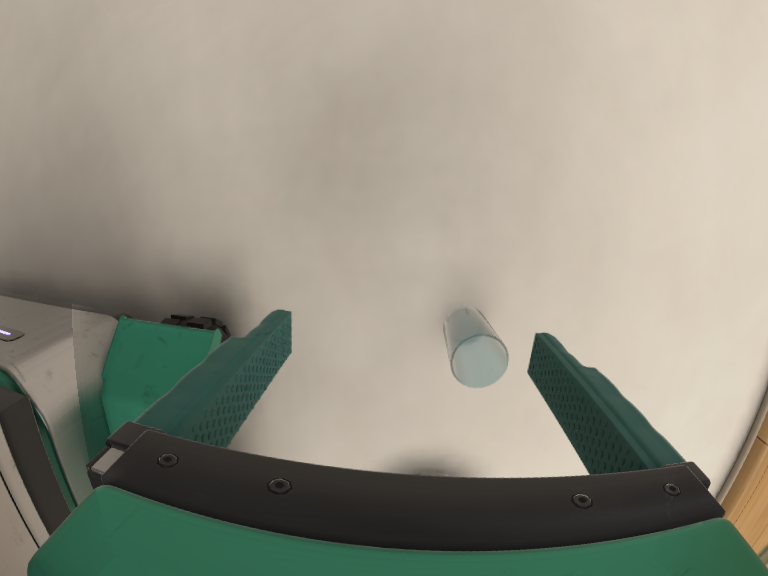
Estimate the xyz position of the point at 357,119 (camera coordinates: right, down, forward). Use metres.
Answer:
(-0.023, -0.146, 0.323)

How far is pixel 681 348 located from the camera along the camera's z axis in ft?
1.178

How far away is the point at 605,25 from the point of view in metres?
0.285

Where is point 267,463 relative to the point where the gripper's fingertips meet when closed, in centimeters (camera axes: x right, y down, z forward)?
(-3.8, 0.6, -13.4)

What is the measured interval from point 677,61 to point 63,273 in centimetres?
73.0

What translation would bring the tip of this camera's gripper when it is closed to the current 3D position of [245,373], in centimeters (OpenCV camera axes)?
(-6.7, 0.3, -6.4)

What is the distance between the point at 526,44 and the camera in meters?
0.297

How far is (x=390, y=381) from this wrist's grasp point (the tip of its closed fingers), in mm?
185

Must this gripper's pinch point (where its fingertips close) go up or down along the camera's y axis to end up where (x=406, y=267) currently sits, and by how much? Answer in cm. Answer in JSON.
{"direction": "up", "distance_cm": 4.8}

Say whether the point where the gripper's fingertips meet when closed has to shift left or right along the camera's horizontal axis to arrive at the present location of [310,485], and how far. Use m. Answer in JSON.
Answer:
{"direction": "left", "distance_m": 0.029}

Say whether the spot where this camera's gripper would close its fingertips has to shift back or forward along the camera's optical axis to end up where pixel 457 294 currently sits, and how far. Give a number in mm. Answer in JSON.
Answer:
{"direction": "forward", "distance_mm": 150}

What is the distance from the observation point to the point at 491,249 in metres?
0.345

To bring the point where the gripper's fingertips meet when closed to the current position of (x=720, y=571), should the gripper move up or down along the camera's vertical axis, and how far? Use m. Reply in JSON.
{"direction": "down", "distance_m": 0.020}

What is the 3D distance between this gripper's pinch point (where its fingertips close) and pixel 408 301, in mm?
155

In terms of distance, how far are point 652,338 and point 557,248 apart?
158 millimetres

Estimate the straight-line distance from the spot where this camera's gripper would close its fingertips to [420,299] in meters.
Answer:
0.155

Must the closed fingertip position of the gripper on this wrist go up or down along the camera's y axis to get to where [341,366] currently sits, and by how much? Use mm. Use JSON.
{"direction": "down", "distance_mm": 47}

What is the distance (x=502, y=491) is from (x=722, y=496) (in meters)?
0.667

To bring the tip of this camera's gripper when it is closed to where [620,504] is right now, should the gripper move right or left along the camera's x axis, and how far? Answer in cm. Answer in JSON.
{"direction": "right", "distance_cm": 3.2}

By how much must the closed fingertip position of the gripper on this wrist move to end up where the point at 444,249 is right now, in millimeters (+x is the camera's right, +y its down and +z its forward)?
(38, -63, 141)
